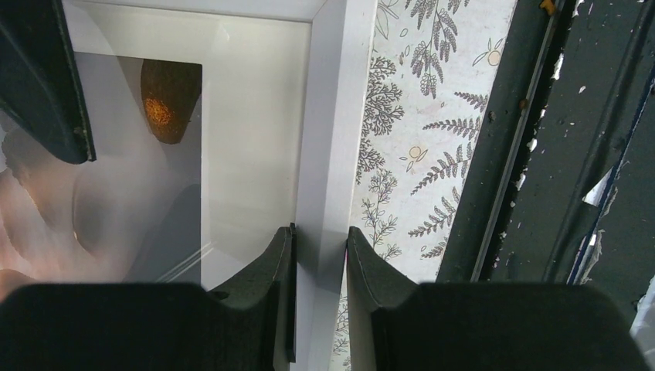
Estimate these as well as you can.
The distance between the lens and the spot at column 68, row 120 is 4.2 inches.
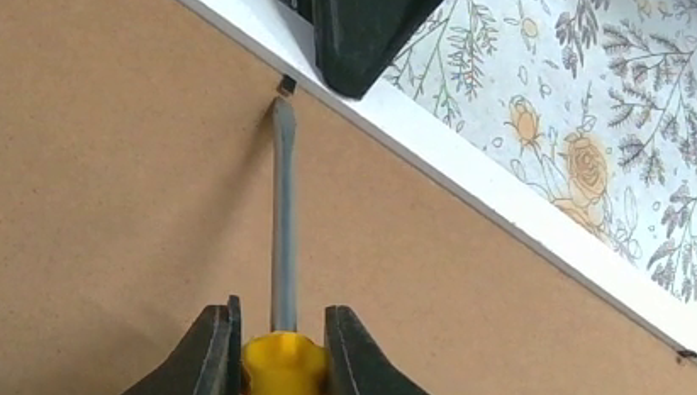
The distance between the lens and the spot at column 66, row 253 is 6.4 inches.
